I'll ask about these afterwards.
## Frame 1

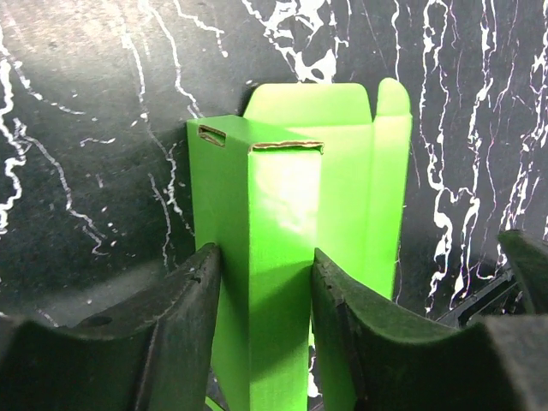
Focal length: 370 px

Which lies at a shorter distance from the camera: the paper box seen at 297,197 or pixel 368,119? paper box seen at 297,197
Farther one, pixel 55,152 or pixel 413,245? pixel 413,245
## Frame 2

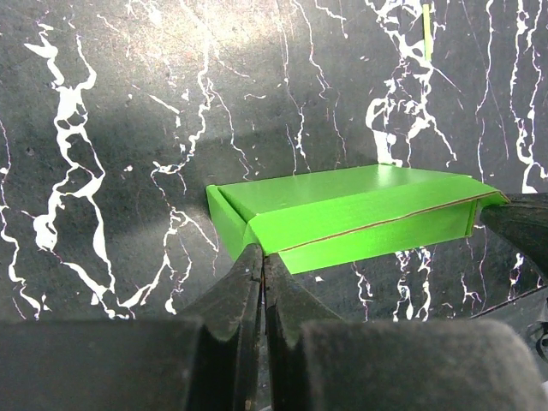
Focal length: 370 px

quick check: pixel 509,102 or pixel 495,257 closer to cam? pixel 509,102
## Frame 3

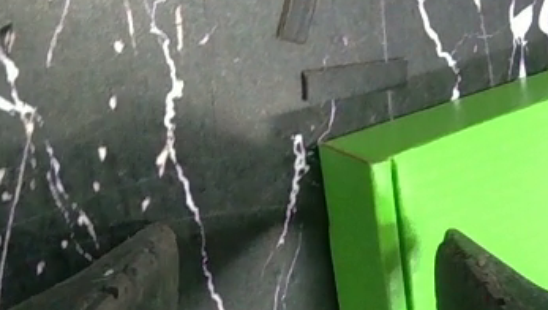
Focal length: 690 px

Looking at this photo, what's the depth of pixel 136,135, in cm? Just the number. 14
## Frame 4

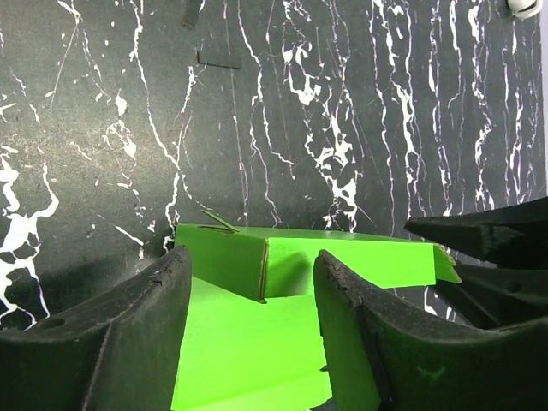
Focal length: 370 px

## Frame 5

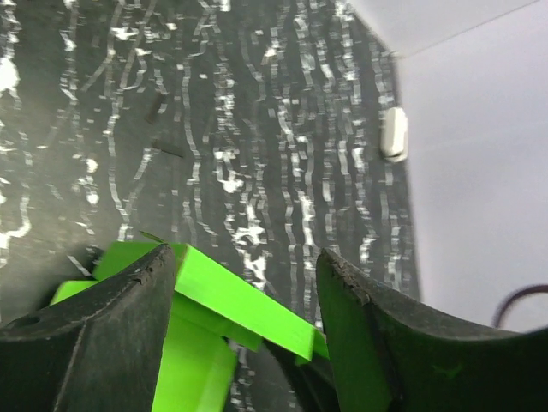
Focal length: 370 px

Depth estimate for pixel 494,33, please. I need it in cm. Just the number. 76
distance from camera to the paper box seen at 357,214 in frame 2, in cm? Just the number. 16
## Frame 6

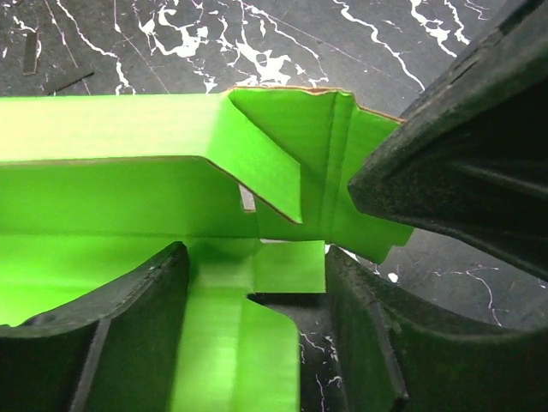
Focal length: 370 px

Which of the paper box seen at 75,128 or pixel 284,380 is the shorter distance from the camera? paper box seen at 75,128
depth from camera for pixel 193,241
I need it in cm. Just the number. 15
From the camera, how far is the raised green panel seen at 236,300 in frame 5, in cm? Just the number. 20
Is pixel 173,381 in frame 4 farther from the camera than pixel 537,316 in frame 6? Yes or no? no
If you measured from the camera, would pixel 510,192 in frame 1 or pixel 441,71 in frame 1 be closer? pixel 441,71 in frame 1
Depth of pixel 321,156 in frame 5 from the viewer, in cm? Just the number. 50
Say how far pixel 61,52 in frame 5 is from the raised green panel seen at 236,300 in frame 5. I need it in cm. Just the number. 20
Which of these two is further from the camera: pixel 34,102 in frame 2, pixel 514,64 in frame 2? pixel 514,64 in frame 2
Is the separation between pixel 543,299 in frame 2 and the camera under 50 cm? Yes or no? yes
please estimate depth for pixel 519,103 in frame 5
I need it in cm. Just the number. 71
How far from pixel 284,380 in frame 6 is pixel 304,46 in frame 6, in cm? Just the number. 17
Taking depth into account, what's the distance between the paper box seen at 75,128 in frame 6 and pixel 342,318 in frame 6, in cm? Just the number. 10
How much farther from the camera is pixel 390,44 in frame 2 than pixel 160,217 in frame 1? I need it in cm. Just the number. 7
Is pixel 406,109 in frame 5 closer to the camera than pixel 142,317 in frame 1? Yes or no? no
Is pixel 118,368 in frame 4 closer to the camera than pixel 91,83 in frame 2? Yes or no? yes
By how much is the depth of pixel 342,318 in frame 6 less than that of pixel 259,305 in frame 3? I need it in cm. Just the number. 4
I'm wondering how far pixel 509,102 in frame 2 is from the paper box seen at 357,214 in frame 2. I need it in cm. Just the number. 22
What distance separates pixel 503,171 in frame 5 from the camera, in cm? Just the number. 71
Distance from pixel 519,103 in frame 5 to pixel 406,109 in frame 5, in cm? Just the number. 21
